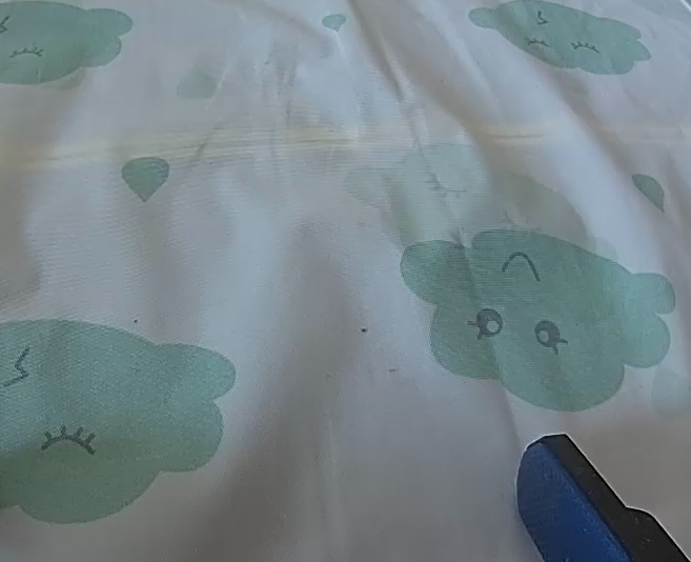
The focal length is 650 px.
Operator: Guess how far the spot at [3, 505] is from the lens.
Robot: 101 millimetres.
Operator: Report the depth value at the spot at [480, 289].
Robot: 143 millimetres.
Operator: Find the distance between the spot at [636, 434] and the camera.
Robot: 128 millimetres.
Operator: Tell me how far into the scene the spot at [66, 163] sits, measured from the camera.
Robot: 147 millimetres.
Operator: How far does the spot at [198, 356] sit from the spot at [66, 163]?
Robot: 63 millimetres.
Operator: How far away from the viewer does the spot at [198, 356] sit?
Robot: 124 millimetres.
